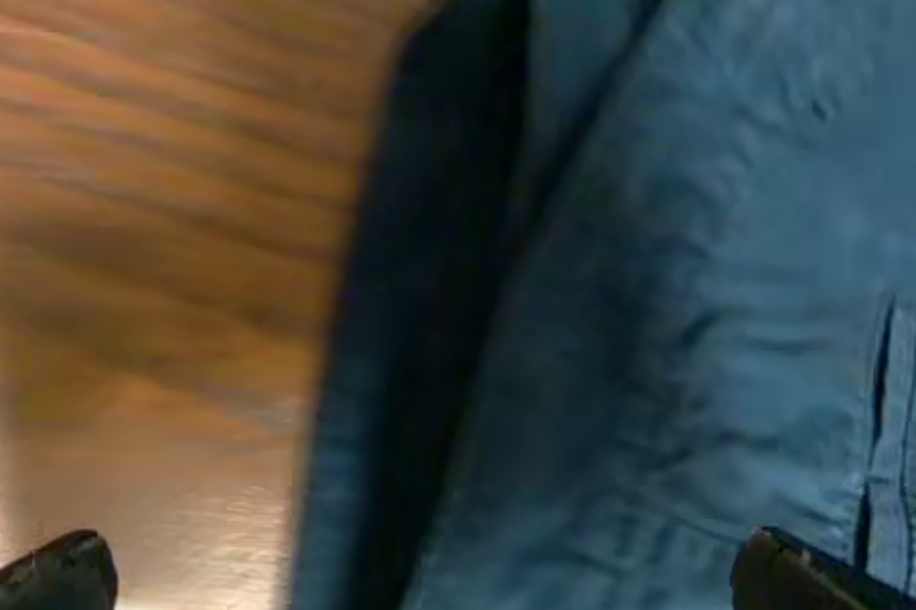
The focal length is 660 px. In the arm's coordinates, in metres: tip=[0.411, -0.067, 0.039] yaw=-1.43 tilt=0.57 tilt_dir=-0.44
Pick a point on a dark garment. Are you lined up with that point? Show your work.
Dark garment: at (702, 329)
Going straight down, the gripper lands at: (345, 490)
Offset right in the picture ≈ 0.098 m
Offset up in the picture ≈ 0.036 m
Picture right, in the arm's axes = (cos(yaw), sin(yaw)) = (cos(-1.43), sin(-1.43)) = (0.140, -0.990)
Picture up, in the arm's axes = (-sin(yaw), cos(yaw)) = (0.990, 0.140)
Move = offset right · picture right + offset up · picture up = 0.098 · (0.140, -0.990) + 0.036 · (0.990, 0.140) = (0.049, -0.092) m
Target = tip + move = (0.411, -0.067) + (0.049, -0.092) = (0.460, -0.159) m
Distance to move = √(0.049² + (-0.092)²) = 0.104 m
Lined up (within 0.02 m)? 0.104 ≥ 0.02, so no
